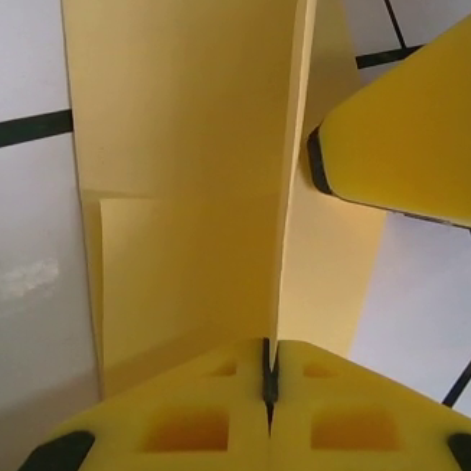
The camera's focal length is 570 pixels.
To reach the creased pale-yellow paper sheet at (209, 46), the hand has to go left.
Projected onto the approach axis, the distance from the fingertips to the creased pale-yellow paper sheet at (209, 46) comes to 5.6 cm.
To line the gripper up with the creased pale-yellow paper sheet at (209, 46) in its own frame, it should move 1.4 cm left and 3.9 cm up.
